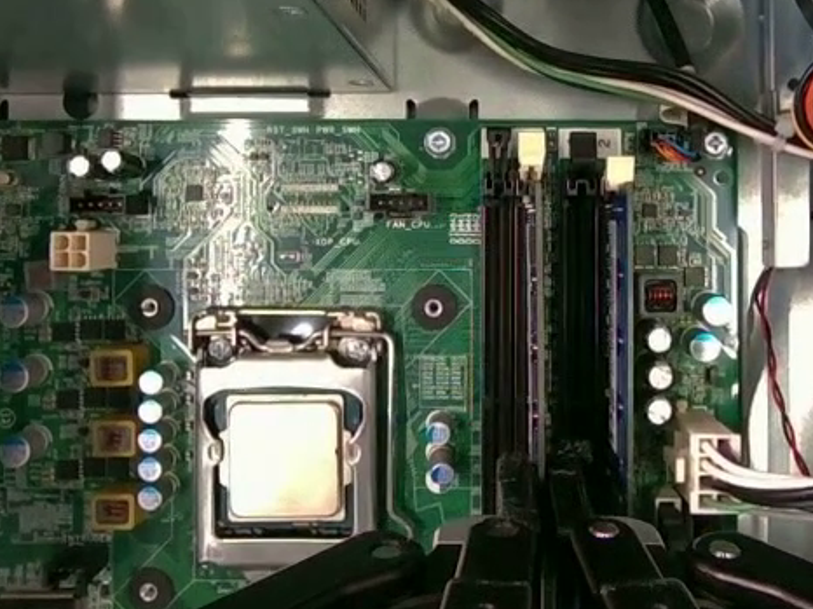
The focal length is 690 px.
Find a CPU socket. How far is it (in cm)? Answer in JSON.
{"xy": [295, 384], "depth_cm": 17.8}
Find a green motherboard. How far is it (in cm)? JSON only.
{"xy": [136, 264], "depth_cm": 18.3}
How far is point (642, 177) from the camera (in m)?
0.183
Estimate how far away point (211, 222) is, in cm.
18.3
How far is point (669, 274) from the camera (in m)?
0.178
